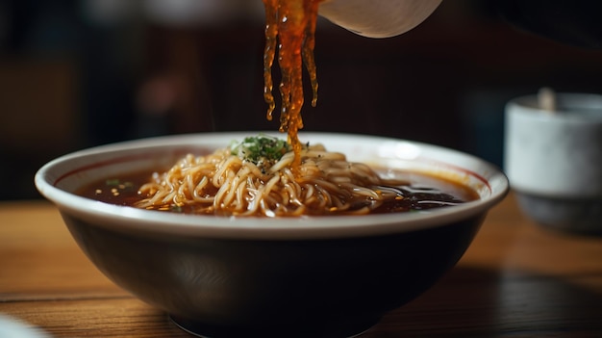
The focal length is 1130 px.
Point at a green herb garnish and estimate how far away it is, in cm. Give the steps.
Pixel: (261, 149)
Opposite edges: (230, 149), (291, 148)
Span in pixels = √((291 - 230)² + (149 - 148)²) = 61 px
Physical span ≈ 2.9 cm
Distance = focal length · physical span / span in pixels = 1130 · 2.9 / 61 = 53.7 cm
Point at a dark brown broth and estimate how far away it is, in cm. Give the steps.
Pixel: (412, 192)
Opposite edges: (77, 192), (478, 197)
Span in pixels = √((478 - 77)² + (197 - 192)²) = 401 px
Physical span ≈ 18.7 cm
Distance = focal length · physical span / span in pixels = 1130 · 18.7 / 401 = 52.7 cm
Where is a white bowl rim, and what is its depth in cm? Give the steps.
Pixel: (262, 223)
Opposite edges: (38, 189), (500, 200)
Span in pixels = √((500 - 38)² + (200 - 189)²) = 462 px
Physical span ≈ 17.2 cm
Distance = focal length · physical span / span in pixels = 1130 · 17.2 / 462 = 42.1 cm
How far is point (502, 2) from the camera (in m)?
0.539
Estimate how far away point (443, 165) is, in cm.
55.5
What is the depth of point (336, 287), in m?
0.434
